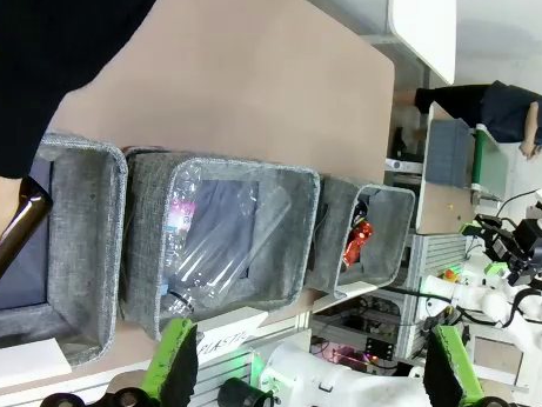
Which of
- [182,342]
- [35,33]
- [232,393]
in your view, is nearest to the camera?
[182,342]

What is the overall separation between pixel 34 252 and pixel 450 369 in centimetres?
41.3

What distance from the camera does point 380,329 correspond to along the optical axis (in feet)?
5.966

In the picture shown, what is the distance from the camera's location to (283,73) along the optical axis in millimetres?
664

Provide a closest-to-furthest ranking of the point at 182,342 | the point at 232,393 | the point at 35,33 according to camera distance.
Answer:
the point at 182,342
the point at 35,33
the point at 232,393

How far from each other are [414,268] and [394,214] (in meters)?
0.747

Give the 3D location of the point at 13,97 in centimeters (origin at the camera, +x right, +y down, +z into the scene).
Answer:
(-13.9, -6.0, 19.7)

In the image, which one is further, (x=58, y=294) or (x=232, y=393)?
(x=232, y=393)

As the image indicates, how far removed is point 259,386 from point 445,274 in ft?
3.819

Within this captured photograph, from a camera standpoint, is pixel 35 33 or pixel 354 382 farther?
pixel 354 382

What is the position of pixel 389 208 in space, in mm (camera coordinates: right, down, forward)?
(259, 9, 903)

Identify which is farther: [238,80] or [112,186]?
[238,80]

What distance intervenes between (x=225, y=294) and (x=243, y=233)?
92mm

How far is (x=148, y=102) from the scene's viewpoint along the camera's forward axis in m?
0.460

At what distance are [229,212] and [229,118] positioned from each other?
12.9cm

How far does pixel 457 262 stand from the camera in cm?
192.1

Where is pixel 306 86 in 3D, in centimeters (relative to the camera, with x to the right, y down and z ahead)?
(5.9, -20.3, 71.5)

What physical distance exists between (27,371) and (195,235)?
267mm

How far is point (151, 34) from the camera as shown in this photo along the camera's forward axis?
0.455 meters

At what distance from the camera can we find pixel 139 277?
1.420 feet

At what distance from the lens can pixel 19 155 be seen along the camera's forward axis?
224 mm

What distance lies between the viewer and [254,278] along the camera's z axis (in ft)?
2.057

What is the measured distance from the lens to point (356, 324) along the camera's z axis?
1907mm
